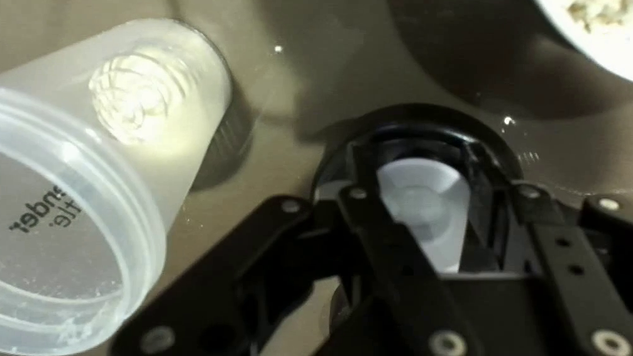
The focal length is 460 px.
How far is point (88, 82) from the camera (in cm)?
15.8
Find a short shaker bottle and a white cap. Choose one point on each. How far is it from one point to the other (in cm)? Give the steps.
Short shaker bottle: at (109, 167), depth ≈ 13.2 cm
White cap: at (425, 217), depth ≈ 17.5 cm
Difference across the image ≈ 10.1 cm
Depth difference = 17.5 - 13.2 = 4.3 cm
Distance = sqrt(difference across the image^2 + depth difference^2) = sqrt(10.1^2 + 4.3^2) = 11.0 cm
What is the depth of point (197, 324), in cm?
8.2
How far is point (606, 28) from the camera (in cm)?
15.9
